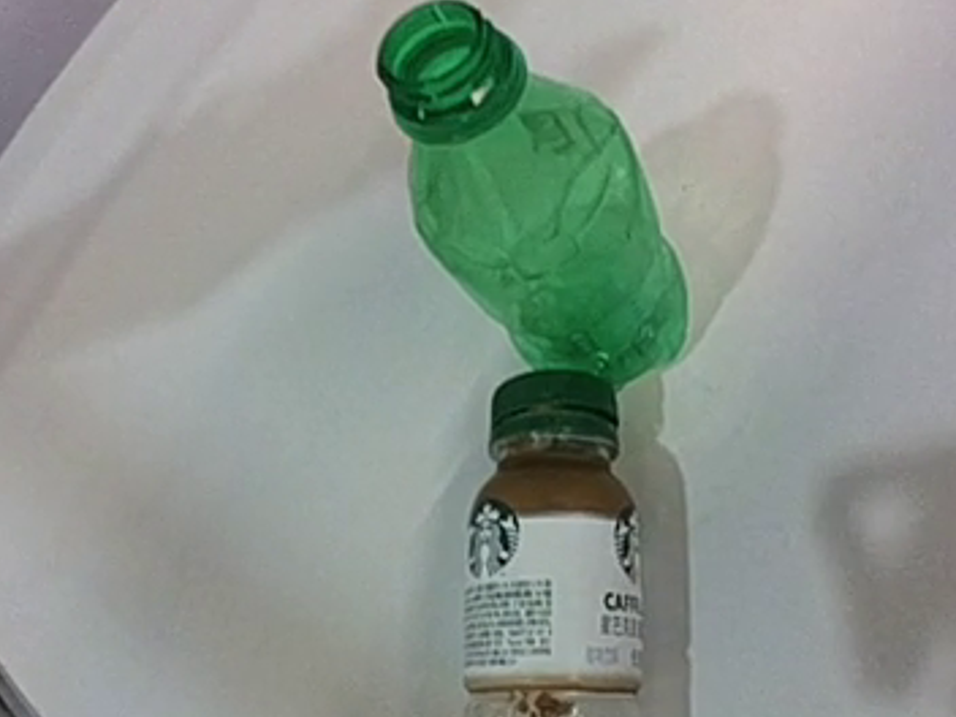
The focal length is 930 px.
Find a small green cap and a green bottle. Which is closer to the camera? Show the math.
Small green cap: at (549, 403), depth ≈ 27.8 cm
Green bottle: at (525, 177), depth ≈ 20.9 cm
Compare the depths: 20.9 < 27.8
Closer: green bottle
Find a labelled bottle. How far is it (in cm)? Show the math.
Pixel: (555, 585)
Edge pixels: (466, 664), (640, 666)
Apparent size = sqrt((640 - 466)^2 + (666 - 664)^2) = 174 px
True size ≈ 4.9 cm
Distance from the camera = focal length * true size / apparent size = 930 * 4.9 / 174 = 26.2 cm
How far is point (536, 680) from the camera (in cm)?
24.5
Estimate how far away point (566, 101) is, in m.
0.21
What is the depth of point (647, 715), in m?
0.28
